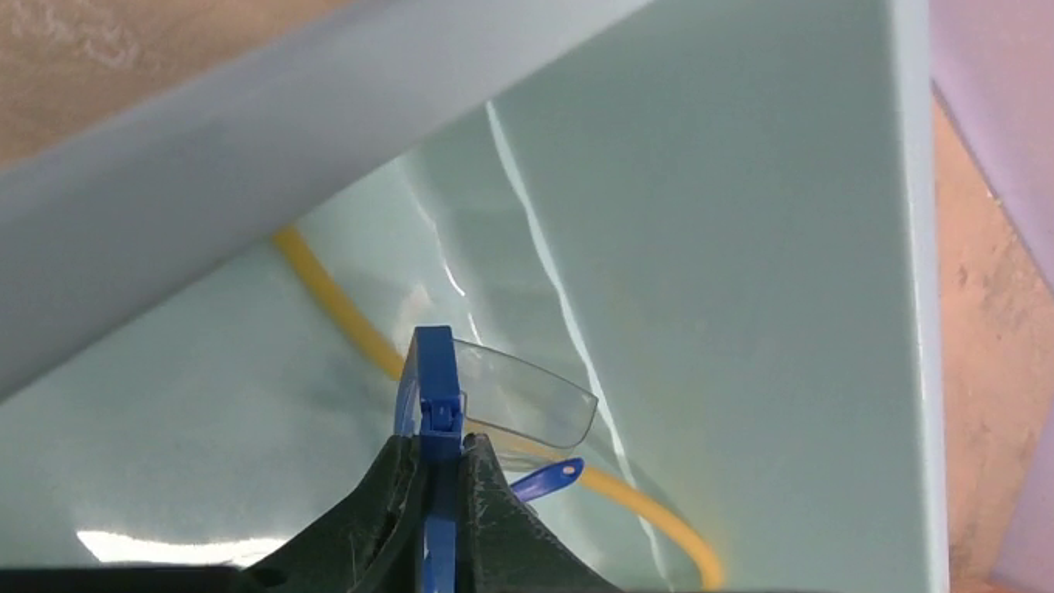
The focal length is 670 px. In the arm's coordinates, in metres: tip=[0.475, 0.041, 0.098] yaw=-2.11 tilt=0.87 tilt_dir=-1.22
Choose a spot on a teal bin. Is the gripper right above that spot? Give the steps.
Teal bin: at (743, 270)
Going straight down, the gripper lands at: (308, 377)
Error right in the picture ≈ 0.063 m
Error up in the picture ≈ 0.039 m
Picture right, in the arm's axes = (cos(yaw), sin(yaw)) = (cos(-2.11), sin(-2.11)) = (-0.513, -0.858)
Picture up, in the arm's axes = (-sin(yaw), cos(yaw)) = (0.858, -0.513)
Move = error right × picture right + error up × picture up = 0.063 × (-0.513, -0.858) + 0.039 × (0.858, -0.513) = (0.001, -0.074) m
New position = tip + move = (0.475, 0.041) + (0.001, -0.074) = (0.476, -0.033) m
Length of the move = √(0.001² + (-0.074)²) = 0.074 m
Lined up (within 0.02 m)? 0.074 ≥ 0.02, so no
